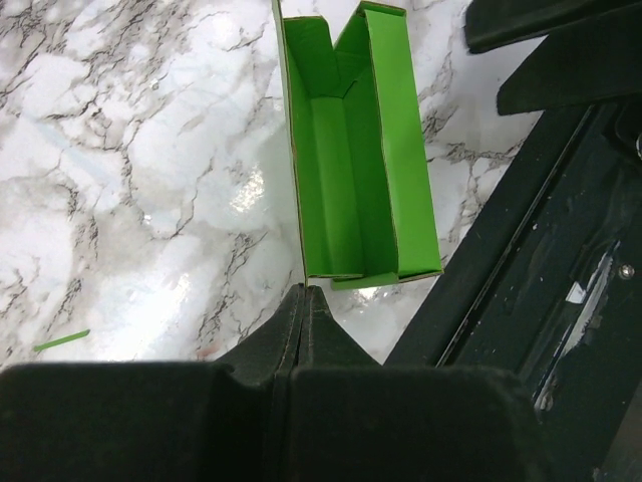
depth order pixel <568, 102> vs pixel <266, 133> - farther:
Pixel <266, 133>.
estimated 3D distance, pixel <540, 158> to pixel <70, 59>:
31.7 centimetres.
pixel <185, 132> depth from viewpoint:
23.8 centimetres.
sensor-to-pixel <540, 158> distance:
28.5 centimetres.
